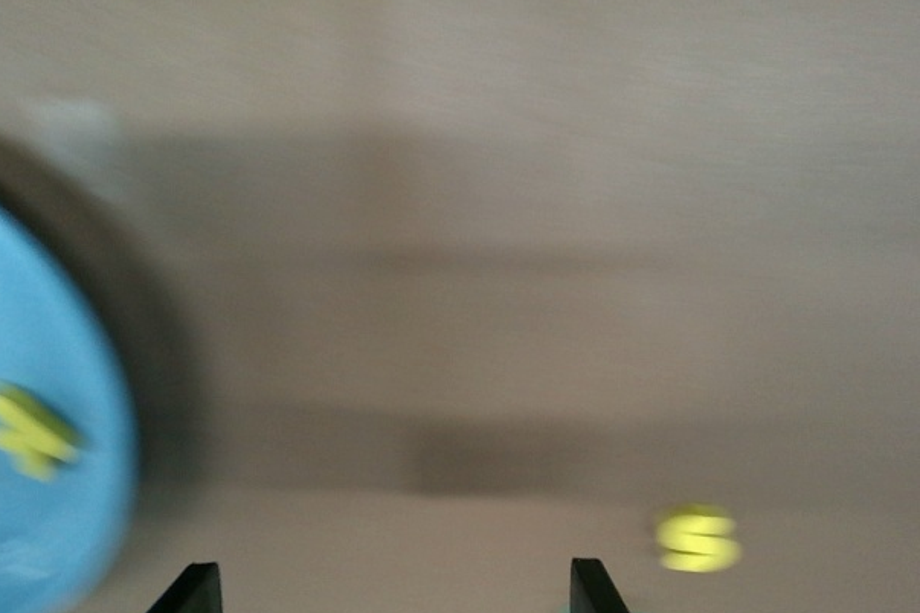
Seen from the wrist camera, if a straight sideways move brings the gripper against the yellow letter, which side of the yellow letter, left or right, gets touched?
right

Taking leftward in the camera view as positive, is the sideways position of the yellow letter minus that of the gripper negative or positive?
positive

